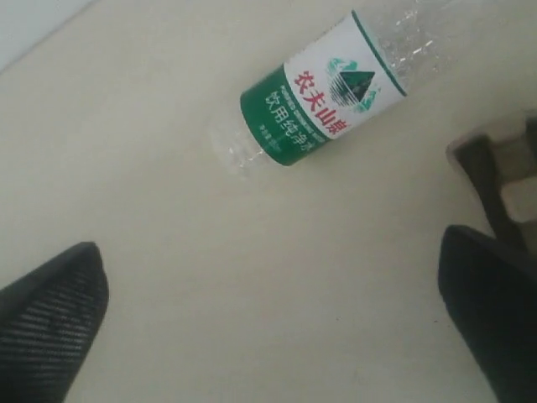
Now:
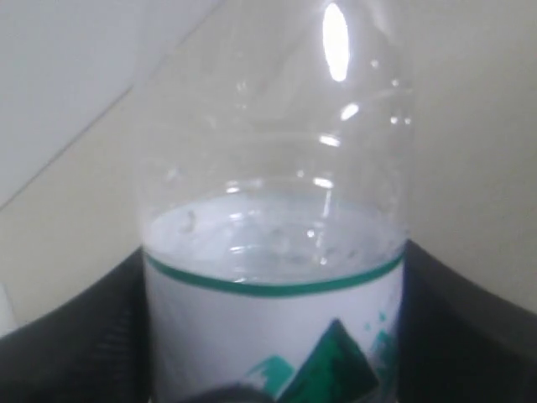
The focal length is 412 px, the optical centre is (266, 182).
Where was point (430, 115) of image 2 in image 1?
hidden
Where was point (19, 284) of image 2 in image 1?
out of view
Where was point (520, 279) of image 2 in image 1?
[386, 271]
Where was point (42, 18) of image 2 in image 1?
out of view
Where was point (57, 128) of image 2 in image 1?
out of view
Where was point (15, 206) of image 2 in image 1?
out of view
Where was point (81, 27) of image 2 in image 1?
out of view
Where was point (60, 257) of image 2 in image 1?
out of view
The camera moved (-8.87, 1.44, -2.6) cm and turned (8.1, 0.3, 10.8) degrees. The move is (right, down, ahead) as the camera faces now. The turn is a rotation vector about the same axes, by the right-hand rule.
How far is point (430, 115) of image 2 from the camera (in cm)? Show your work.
Match in image 1: hidden, so can't triangulate
Depth by eye ~ 32.5 cm
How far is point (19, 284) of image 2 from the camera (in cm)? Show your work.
Match in image 1: out of view, so can't triangulate
Depth by eye ~ 53.8 cm
